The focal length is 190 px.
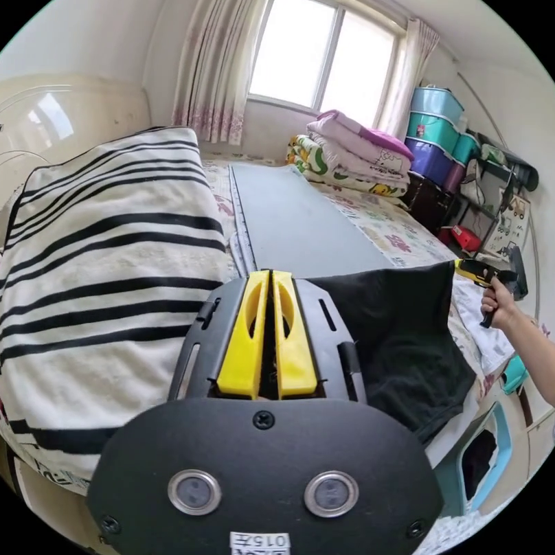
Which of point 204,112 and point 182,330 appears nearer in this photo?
point 182,330

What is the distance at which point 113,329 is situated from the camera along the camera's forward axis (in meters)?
0.094

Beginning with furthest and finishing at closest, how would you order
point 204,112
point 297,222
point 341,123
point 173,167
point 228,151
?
1. point 228,151
2. point 204,112
3. point 341,123
4. point 297,222
5. point 173,167

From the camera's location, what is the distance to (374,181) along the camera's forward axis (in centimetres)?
144.0

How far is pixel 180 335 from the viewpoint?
131 mm

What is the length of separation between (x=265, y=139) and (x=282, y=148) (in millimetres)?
215

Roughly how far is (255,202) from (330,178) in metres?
0.928

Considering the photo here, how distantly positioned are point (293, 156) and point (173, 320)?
1.946m

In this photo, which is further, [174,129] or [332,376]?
[174,129]

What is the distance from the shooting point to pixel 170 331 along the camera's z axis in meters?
0.124

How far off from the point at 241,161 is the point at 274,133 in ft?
1.888

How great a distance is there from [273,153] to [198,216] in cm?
217.9

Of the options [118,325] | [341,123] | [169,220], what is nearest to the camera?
[118,325]

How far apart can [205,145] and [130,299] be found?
2.188 metres

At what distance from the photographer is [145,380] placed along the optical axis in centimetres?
9.3

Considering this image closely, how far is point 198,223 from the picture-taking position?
18.0cm

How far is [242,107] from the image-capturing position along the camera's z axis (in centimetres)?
141.6

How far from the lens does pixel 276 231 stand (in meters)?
0.653

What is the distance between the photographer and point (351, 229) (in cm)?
83.6

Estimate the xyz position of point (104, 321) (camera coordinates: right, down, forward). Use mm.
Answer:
(-113, 30, 94)

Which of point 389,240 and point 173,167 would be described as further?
point 389,240

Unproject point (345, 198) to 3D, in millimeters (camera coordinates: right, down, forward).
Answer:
(513, -578, 1313)

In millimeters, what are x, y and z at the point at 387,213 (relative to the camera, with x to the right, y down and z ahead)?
(848, -478, 1303)
